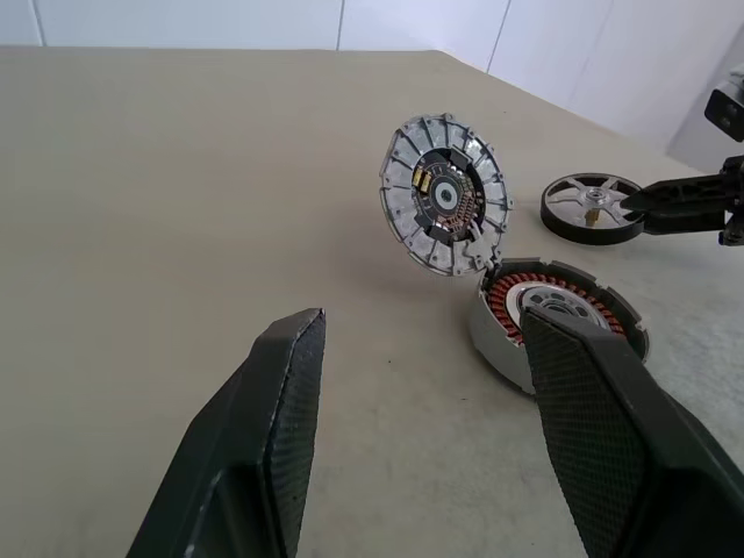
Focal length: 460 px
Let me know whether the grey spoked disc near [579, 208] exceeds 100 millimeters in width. no
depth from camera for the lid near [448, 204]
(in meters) Looks like 0.249 meters.
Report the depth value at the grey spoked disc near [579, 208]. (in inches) Depth: 14.4 inches.
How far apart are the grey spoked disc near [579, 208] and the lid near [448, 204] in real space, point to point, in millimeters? Roughly 172 millimeters.
